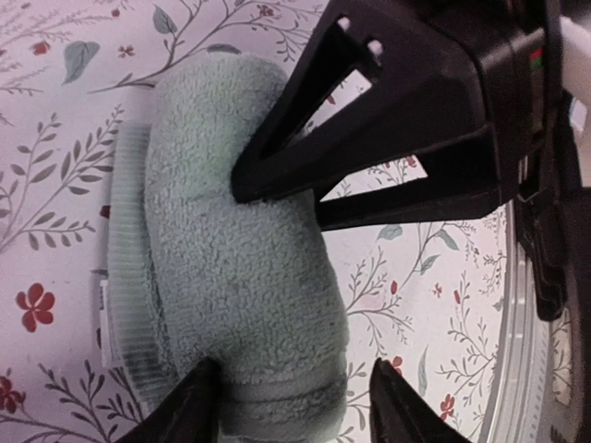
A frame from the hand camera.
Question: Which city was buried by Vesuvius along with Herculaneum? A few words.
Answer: Pompeii, in Roman Italy

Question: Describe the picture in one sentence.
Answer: Black gripper fingers are at a folded, pale green towel-like cloth on a light surface printed with flowers and leafy vines.

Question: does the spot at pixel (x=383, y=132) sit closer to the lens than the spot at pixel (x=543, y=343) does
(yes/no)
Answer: Yes

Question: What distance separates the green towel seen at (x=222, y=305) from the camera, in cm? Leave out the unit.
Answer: 8.7

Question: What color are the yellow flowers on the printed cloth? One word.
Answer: Red

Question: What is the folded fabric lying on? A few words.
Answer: A floral-patterned surface

